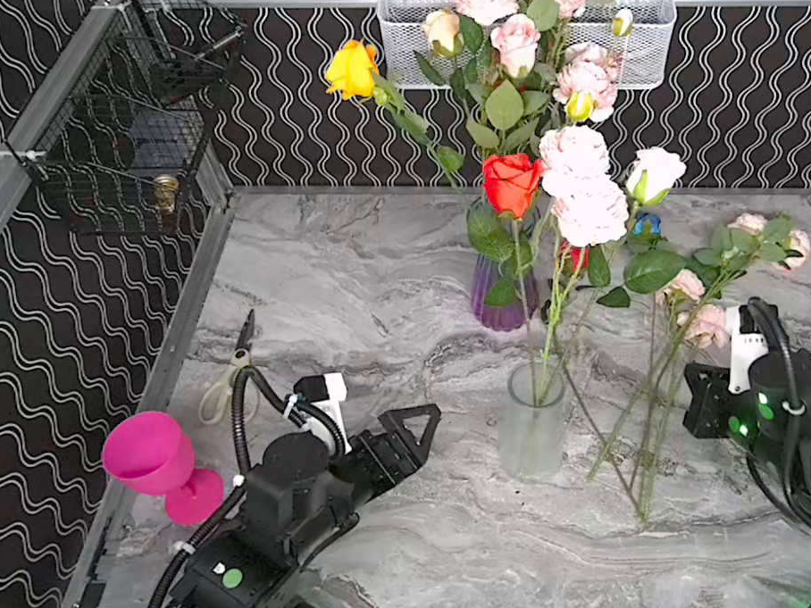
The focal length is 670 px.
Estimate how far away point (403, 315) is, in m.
1.06
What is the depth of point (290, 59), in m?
1.06
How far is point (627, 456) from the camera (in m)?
0.91
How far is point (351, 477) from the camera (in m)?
0.67
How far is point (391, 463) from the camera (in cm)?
67.0
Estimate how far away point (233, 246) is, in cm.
114.3
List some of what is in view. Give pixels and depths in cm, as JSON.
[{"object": "cream rose stem", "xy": [442, 29], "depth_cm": 81.0}, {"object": "clear glass jar", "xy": [534, 412], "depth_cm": 81.5}, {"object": "yellow rose stem", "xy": [351, 65], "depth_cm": 77.7}, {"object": "brass padlock", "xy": [165, 184], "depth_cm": 82.9}]
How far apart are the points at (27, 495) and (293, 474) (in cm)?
42.4
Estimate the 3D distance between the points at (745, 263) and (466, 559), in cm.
60.4
